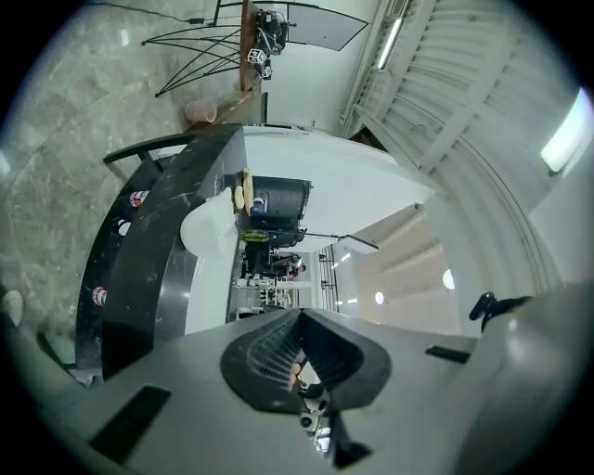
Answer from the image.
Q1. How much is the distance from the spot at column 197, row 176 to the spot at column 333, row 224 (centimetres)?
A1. About 284.9 cm, straight-line.

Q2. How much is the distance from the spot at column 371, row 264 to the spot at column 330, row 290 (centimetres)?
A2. About 265.9 cm, straight-line.

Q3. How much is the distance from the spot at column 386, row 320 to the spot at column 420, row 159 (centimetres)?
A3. About 681.9 cm, straight-line.

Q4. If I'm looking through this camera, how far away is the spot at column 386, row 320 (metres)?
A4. The camera is 5.444 m from the spot at column 386, row 320.

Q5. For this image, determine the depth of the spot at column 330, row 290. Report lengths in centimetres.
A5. Its depth is about 644.9 cm.

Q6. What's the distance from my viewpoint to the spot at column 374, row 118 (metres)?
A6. Its depth is about 2.150 m.

